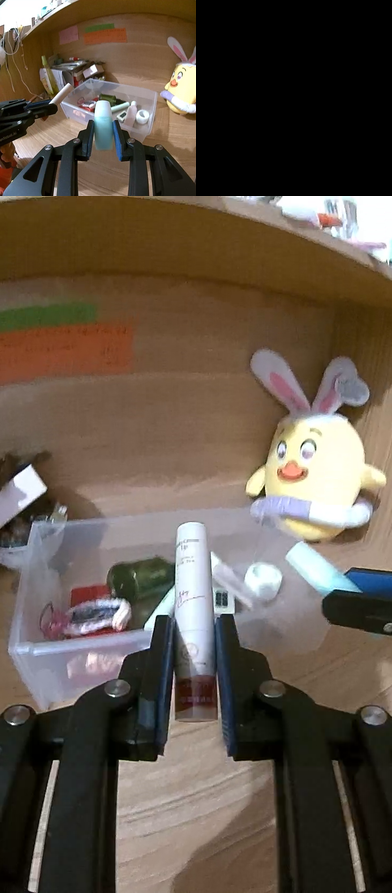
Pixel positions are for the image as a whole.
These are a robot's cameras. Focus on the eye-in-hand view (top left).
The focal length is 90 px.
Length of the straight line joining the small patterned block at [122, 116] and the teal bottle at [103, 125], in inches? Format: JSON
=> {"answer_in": 6.3}
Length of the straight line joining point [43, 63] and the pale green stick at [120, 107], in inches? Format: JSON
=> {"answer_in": 15.0}
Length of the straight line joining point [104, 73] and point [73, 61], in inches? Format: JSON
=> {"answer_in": 7.2}
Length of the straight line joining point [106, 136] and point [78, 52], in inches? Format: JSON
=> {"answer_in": 18.2}
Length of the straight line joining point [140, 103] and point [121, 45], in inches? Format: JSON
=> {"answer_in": 9.6}
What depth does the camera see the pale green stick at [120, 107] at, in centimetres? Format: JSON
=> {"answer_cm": 29.8}
